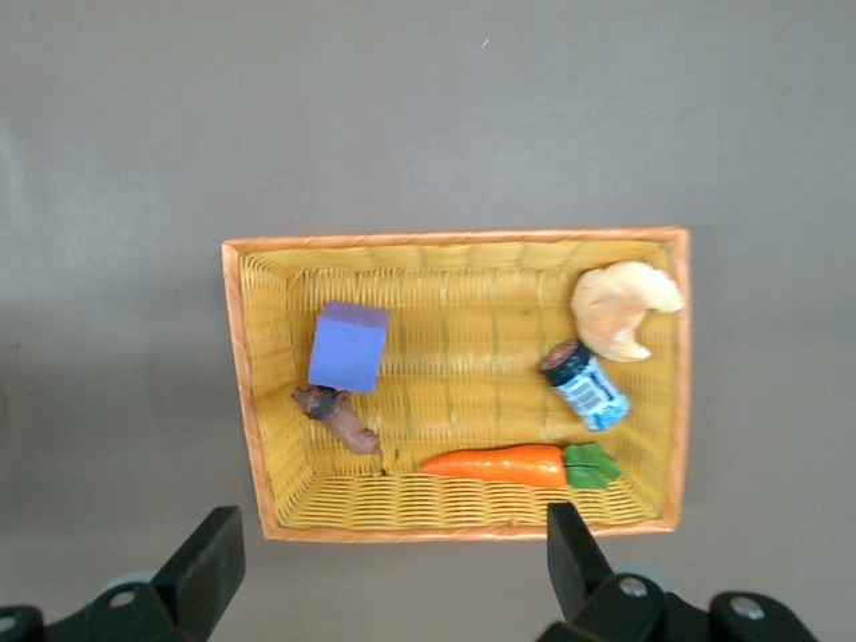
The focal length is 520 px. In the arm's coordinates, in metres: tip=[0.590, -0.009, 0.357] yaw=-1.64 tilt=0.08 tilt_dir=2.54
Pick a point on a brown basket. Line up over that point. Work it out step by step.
Brown basket: at (476, 301)
Going straight down, the gripper lands at: (429, 319)
Error right in the image ≈ 0.046 m
Error up in the image ≈ 0.017 m
Image right, in the arm's axes = (cos(yaw), sin(yaw)) = (cos(-1.64), sin(-1.64)) = (-0.069, -0.998)
Image up, in the arm's axes = (-sin(yaw), cos(yaw)) = (0.998, -0.069)
Move = error right × image right + error up × image up = 0.046 × (-0.069, -0.998) + 0.017 × (0.998, -0.069) = (0.014, -0.047) m
Target = tip + move = (0.590, -0.009) + (0.014, -0.047) = (0.604, -0.056) m
Distance to move = √(0.014² + (-0.047)²) = 0.049 m
Lined up before moving (within 0.02 m)? 0.049 ≥ 0.02, so no
